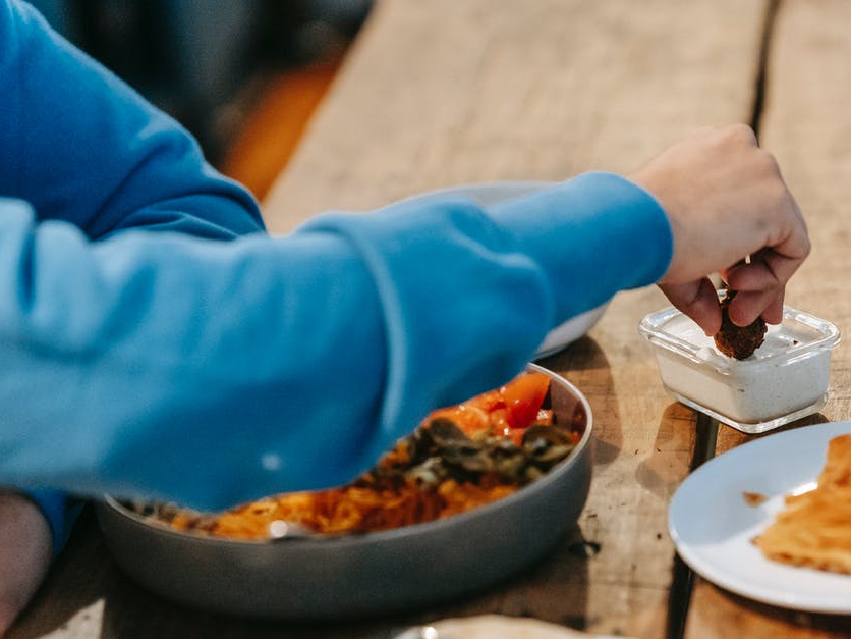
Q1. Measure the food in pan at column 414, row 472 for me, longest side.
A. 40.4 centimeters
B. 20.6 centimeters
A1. B. 20.6 centimeters

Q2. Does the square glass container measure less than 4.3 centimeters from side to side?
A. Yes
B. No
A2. B. No

